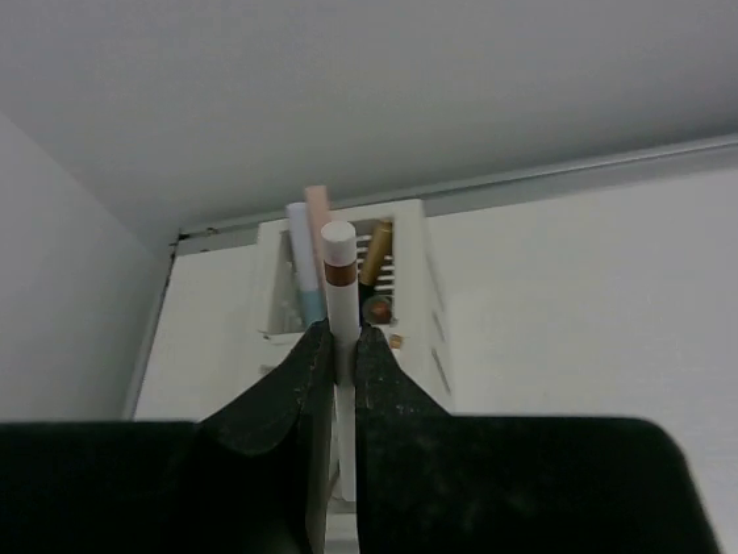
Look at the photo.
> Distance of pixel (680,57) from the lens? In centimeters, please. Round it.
Roughly 40 cm.
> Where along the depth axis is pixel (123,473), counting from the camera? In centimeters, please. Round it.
Roughly 3 cm.
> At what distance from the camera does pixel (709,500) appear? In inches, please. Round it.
Roughly 12 in.
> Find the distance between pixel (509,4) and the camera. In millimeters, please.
Roughly 378 mm.
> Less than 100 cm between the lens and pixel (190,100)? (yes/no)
Yes.
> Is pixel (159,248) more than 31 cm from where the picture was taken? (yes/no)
Yes.
